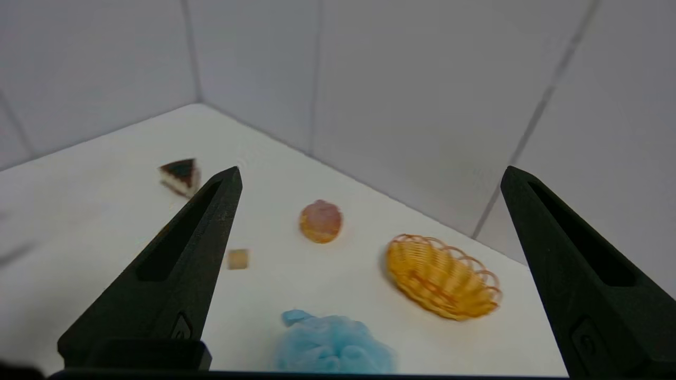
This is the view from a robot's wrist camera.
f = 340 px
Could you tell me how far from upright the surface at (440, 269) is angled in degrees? 75 deg.
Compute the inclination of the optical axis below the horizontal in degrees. 40 deg.
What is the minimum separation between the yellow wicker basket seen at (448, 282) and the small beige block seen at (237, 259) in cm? 22 centimetres.
